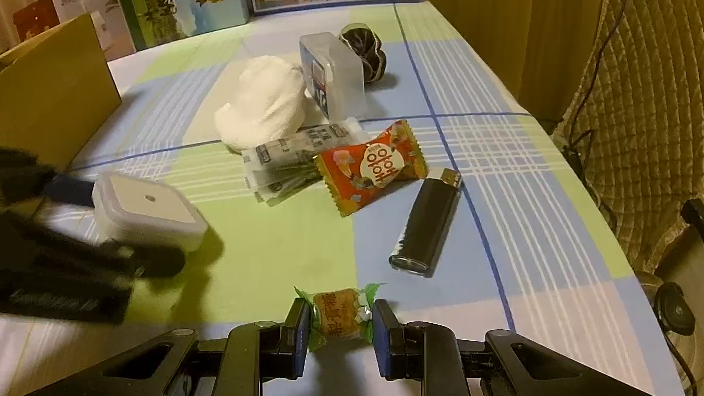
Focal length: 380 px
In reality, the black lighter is 2.5 cm wide.
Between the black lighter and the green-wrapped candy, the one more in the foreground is the green-wrapped candy.
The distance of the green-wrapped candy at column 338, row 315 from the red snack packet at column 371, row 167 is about 11.4 cm.
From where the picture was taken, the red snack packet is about 22.9 cm away.
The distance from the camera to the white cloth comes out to 27.8 cm.
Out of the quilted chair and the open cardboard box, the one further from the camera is the quilted chair.
